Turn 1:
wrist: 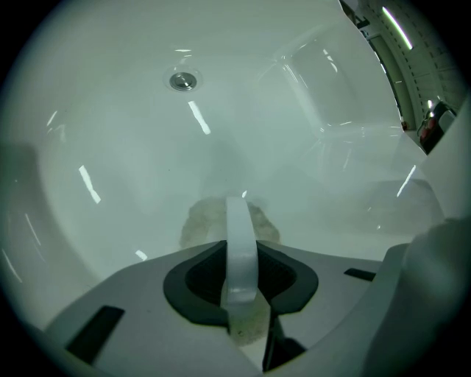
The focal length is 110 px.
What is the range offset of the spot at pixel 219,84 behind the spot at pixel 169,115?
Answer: 4.8 cm.
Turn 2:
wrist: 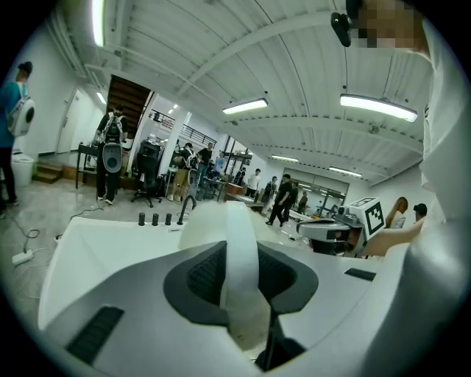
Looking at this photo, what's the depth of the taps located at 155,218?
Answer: 67.9 cm.
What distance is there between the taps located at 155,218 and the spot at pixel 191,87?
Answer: 308.8 cm.
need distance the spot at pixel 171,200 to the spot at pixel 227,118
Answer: 305.2 cm.
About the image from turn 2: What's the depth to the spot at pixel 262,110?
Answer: 239.0 cm.
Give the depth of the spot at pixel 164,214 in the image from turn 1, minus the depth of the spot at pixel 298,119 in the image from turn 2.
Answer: -191.0 cm.
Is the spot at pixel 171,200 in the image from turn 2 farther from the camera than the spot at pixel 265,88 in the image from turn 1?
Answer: Yes.
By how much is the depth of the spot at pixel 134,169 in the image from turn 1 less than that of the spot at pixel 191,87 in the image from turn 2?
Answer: 190.4 cm.
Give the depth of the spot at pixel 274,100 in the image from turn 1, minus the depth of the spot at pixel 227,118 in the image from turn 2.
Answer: -299.9 cm.
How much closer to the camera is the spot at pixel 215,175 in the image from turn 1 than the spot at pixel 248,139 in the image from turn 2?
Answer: 435.3 cm.
